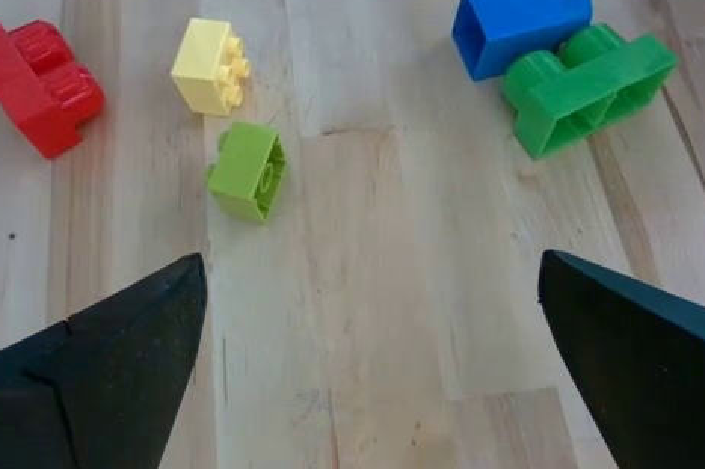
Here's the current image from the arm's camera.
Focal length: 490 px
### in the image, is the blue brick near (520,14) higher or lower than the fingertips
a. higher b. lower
a. higher

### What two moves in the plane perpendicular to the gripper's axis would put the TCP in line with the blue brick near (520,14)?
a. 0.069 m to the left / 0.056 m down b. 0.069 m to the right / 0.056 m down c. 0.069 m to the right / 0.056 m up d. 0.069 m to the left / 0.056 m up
c. 0.069 m to the right / 0.056 m up

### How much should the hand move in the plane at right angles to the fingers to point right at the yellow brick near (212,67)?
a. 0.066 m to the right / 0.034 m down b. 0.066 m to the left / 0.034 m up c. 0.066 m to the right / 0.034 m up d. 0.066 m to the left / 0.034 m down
b. 0.066 m to the left / 0.034 m up

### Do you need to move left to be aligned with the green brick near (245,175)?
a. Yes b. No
a. Yes

